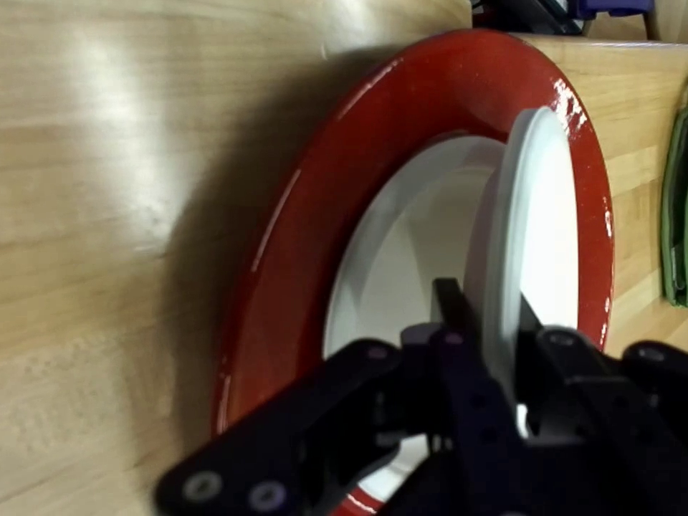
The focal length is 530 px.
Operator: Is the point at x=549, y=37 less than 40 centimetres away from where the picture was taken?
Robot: Yep.
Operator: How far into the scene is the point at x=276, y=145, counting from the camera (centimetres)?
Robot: 17 centimetres.
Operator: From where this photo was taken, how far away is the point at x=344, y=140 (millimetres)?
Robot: 153 millimetres.
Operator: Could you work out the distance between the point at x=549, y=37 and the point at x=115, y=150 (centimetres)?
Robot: 23 centimetres.
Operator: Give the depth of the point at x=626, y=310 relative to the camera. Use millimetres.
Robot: 393 millimetres.
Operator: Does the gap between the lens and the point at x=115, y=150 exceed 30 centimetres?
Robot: Nope.
